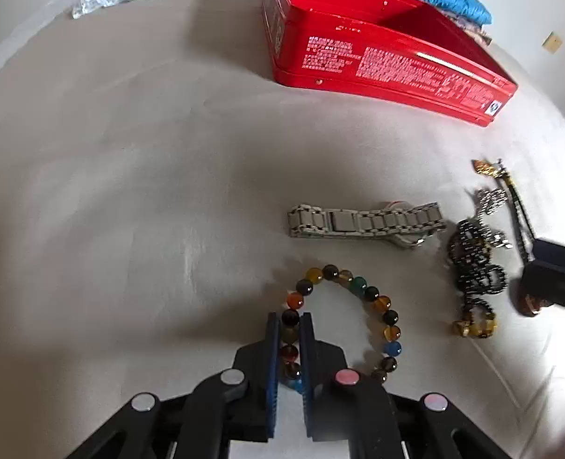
> For the log: distance between the surface at (404, 234) and the surface at (440, 296) (centimetres)?
4.2 cm
> between the surface at (362, 86) and the surface at (404, 234) which is further from camera
the surface at (362, 86)
> What distance is the surface at (427, 380) from the camera at (centimetres)?
12.0 cm
